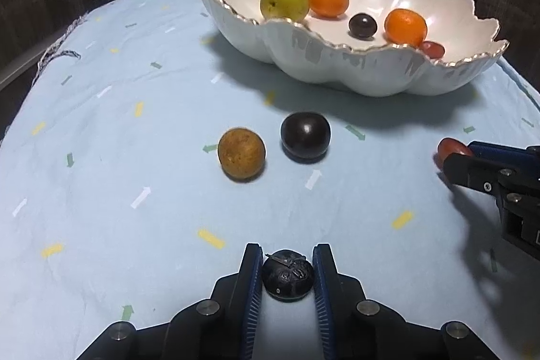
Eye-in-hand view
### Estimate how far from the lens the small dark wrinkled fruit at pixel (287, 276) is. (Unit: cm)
Maybe 11.2 cm.

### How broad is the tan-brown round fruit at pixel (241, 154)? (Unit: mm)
Roughly 26 mm.

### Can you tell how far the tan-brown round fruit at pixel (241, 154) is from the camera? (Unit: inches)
5.8 in or so.

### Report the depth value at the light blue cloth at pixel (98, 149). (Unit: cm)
Its depth is about 16.5 cm.

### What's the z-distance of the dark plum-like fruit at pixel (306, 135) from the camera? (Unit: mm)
Around 159 mm.

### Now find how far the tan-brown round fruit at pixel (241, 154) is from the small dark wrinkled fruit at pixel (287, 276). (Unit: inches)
approx 2.6 in

